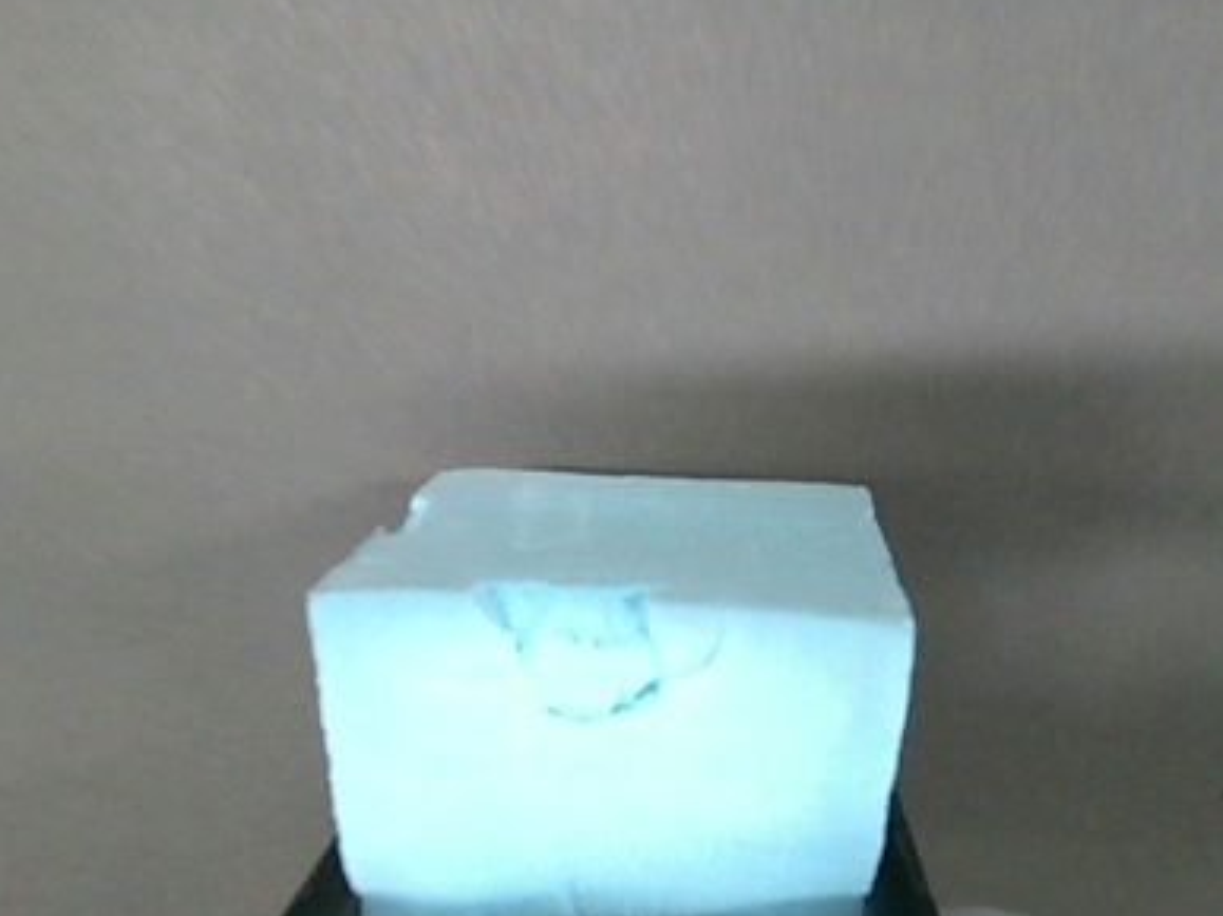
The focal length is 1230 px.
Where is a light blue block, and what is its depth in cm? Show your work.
Pixel: (613, 695)
Edges: (332, 783), (886, 808)
Size in pixels = √((886 - 332)² + (808 - 783)²) = 555 px
Physical size ≈ 5.8 cm
Distance = focal length × physical size / size in pixels = 1230 × 5.8 / 555 = 12.9 cm
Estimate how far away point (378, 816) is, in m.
0.13
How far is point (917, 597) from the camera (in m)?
0.19
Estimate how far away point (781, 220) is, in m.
0.18
